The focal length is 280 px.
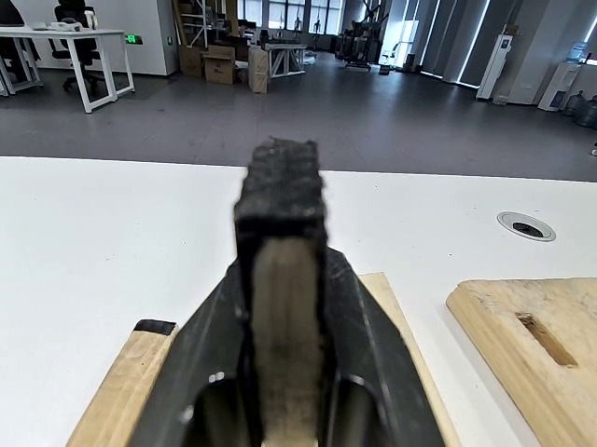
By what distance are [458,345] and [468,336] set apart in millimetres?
11

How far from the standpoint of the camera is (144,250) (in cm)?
21.4

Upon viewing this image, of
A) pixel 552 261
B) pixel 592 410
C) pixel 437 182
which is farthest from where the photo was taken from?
pixel 437 182

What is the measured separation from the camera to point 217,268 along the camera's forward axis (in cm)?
20.5

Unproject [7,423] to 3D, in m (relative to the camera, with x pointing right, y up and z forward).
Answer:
(-0.128, -0.082, 0.119)

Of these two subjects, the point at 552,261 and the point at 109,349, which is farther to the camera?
the point at 552,261

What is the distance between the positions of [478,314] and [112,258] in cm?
24.7

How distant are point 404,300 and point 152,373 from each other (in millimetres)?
157

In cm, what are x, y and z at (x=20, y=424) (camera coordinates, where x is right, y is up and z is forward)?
(-12.2, -8.2, 11.9)

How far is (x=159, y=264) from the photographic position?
0.20m

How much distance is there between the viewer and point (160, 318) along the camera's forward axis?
0.551 feet

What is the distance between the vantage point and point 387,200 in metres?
0.30

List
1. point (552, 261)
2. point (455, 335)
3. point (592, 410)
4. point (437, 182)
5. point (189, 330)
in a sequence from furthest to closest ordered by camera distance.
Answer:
point (437, 182), point (552, 261), point (455, 335), point (592, 410), point (189, 330)

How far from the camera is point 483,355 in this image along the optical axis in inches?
6.53

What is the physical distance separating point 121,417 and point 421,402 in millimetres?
122

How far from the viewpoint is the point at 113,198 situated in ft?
0.86

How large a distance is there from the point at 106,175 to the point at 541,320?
1.243 feet

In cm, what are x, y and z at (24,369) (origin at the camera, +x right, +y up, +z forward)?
(-13.7, -6.6, 13.9)

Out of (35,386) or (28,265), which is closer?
(35,386)

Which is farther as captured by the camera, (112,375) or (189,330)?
(112,375)

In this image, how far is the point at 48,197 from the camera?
25.6cm

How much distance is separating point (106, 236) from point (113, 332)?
0.318 feet

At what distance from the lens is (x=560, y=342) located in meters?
0.15
